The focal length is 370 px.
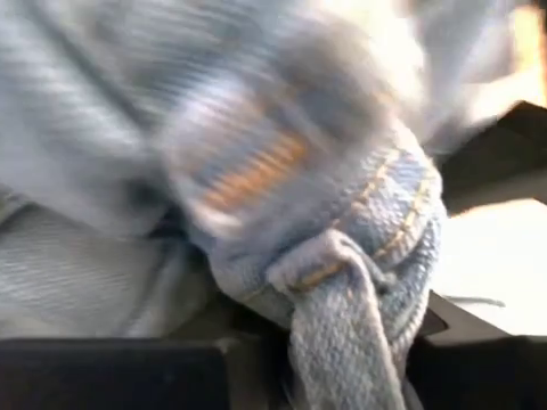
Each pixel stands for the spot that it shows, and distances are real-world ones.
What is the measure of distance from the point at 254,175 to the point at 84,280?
0.162 feet

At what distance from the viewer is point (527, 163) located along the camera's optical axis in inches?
3.78

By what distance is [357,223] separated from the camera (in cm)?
6.9

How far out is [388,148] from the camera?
0.238ft

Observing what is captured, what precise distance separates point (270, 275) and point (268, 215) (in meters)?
0.012

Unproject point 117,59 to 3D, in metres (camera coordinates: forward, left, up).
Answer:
(0.075, 0.032, 0.029)

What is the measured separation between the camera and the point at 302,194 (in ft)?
0.238

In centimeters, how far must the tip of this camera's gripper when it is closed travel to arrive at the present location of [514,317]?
26.5

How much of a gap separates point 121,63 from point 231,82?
23 mm

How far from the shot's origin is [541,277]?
1.072 feet

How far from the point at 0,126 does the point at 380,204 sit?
7.8 cm

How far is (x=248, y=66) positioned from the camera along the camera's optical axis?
0.073 meters

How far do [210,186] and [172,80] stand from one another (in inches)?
0.91

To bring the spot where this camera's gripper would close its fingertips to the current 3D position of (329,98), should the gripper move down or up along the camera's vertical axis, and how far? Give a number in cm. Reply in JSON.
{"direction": "up", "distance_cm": 3.9}

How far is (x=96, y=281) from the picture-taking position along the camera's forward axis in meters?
0.089

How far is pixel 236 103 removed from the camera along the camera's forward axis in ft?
0.240

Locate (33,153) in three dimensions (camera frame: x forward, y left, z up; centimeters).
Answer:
(7.6, 5.0, 1.1)

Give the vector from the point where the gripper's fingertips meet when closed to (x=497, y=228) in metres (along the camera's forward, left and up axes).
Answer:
(0.150, -0.148, 0.001)

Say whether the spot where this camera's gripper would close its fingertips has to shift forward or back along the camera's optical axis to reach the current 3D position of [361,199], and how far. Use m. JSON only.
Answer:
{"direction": "back", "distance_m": 0.038}

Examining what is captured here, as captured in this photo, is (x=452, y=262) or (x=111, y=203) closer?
(x=111, y=203)

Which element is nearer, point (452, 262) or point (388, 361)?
point (388, 361)

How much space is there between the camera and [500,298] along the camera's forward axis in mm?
268

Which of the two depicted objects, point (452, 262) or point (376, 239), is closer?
point (376, 239)

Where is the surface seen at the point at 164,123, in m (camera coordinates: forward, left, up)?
(0.076, 0.022, 0.017)
